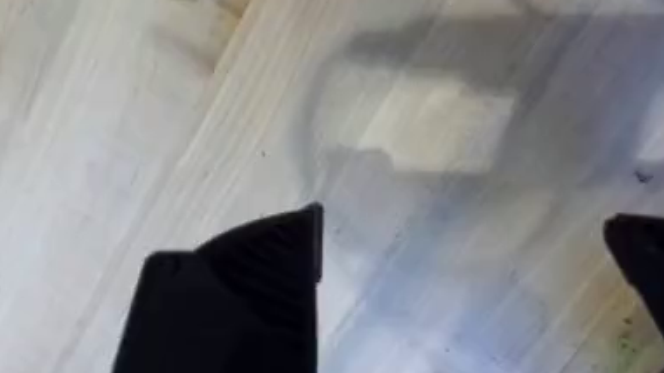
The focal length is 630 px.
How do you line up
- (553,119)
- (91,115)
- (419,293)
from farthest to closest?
(91,115)
(419,293)
(553,119)

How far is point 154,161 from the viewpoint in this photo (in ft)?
1.229

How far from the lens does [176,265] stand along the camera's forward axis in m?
0.156

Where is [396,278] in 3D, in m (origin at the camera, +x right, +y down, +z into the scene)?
(0.036, 0.051, 0.352)

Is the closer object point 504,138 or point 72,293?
point 504,138

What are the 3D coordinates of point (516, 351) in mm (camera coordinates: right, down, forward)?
(99, 88, 342)

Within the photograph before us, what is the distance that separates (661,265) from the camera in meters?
0.177

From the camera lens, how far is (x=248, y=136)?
360 mm

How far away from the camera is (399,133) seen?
13.44 inches

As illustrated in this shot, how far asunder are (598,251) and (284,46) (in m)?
0.197

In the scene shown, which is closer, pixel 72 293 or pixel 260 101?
pixel 260 101

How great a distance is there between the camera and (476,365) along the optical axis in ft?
1.141

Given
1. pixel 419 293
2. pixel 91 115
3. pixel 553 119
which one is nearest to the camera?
pixel 553 119

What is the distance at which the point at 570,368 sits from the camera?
0.337m

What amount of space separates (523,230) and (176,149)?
7.87 inches

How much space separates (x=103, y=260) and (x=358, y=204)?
16.5 centimetres

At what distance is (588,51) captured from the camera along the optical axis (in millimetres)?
316

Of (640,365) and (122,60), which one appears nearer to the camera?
(640,365)

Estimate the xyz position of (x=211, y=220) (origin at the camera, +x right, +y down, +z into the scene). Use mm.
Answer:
(-71, 20, 372)

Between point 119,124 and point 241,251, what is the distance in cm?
23.9

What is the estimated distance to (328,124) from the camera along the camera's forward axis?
34.9cm

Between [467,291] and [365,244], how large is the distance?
61mm

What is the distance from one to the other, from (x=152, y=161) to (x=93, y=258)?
0.248 ft
